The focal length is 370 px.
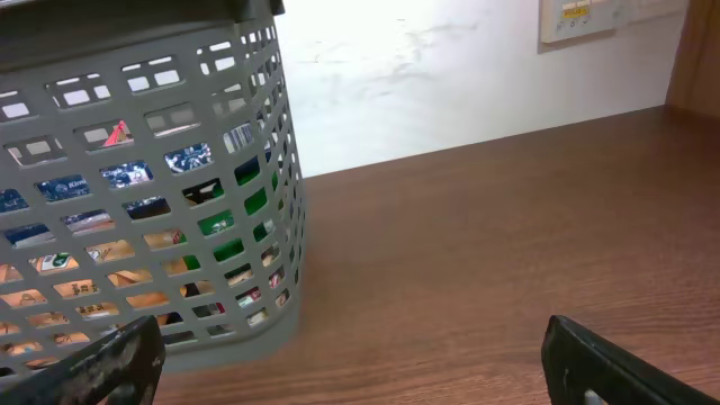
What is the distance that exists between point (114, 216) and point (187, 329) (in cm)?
11.0

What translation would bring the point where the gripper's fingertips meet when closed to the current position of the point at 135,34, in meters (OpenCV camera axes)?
(-0.099, -0.110, 0.067)

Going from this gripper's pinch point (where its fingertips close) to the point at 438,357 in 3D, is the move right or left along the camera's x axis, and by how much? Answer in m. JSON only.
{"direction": "right", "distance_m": 0.063}

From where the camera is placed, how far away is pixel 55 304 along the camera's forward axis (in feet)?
0.80

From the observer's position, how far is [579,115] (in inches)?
24.15

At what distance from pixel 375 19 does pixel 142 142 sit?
1.400 ft

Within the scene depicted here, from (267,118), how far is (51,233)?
0.490ft

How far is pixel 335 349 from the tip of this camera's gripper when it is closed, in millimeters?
228

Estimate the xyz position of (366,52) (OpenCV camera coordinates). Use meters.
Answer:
(0.014, -0.221, 0.541)

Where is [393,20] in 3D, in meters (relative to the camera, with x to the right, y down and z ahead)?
(0.053, -0.260, 0.524)

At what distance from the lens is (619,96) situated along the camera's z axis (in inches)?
23.73

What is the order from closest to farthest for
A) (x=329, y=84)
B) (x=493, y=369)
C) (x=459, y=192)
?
1. (x=493, y=369)
2. (x=459, y=192)
3. (x=329, y=84)

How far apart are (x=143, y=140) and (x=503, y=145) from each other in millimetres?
538

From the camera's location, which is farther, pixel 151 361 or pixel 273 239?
pixel 273 239

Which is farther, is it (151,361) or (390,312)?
(390,312)

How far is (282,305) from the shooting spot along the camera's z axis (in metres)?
0.30

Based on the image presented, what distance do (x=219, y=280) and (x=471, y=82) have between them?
19.20 inches

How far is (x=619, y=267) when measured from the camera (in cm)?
32.6

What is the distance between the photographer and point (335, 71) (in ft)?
1.81

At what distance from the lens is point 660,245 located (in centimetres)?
33.8

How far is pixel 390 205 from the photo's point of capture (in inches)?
19.38

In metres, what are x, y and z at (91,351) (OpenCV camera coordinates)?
(-0.050, 0.029, 0.069)

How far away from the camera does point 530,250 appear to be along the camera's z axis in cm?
36.6

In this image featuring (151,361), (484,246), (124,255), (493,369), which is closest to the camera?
(151,361)

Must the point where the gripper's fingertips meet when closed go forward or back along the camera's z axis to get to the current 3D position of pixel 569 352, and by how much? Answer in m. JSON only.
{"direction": "back", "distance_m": 0.017}

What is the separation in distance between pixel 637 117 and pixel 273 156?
62.1 cm

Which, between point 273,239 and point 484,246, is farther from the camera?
point 484,246
